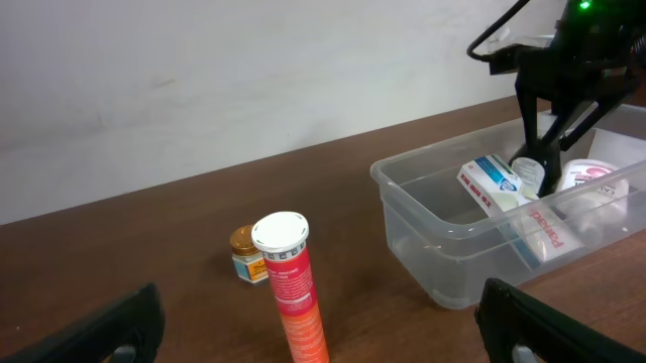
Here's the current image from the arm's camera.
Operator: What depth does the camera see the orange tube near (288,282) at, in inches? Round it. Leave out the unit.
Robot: 7
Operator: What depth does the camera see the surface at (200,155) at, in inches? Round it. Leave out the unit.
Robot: 24
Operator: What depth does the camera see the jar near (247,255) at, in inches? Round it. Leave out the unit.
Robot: 13
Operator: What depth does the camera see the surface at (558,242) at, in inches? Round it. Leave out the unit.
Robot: 11
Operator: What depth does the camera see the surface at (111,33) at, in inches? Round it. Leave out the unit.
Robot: 19
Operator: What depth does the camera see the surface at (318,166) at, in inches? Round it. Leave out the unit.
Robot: 22
